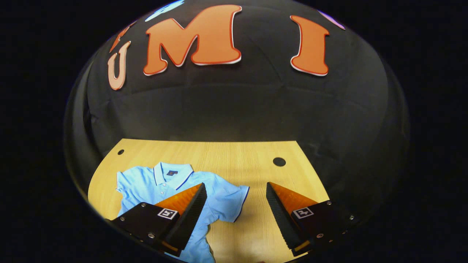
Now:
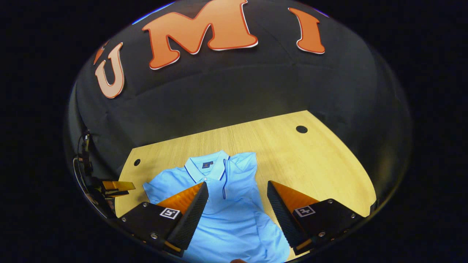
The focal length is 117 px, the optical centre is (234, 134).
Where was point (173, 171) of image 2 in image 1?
[143, 169]
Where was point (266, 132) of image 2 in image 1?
[238, 156]
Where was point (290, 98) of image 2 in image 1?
[276, 125]
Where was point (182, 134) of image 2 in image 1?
[164, 138]
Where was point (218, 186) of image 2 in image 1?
[171, 194]
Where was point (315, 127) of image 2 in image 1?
[296, 162]
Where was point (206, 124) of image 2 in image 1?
[185, 135]
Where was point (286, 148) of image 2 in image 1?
[249, 178]
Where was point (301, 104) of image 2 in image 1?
[288, 133]
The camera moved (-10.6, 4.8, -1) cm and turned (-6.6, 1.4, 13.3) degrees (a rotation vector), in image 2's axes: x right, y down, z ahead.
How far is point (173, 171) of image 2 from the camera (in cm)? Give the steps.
Match in image 1: (143, 169)
Lens distortion: too large to triangulate
Depth by eye ≈ 36.6 cm
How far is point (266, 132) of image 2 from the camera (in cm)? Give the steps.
Match in image 1: (238, 156)
Lens distortion: small
Corrected for the turn = (238, 156) rotated by (6.6, -1.4, -13.3) degrees = (238, 141)
Disparity in x = 238 - 266 = -28 px
Pixels from centre = 238 - 234 = 4 px
Depth = (focal length · move right - pixels from centre · move ahead) / disparity = (117 · (-10.6) - 4 · (-1)) / (-28) = (-1240.2 - (-4)) / (-28) = -1236.2 / (-28) = 44.1 cm
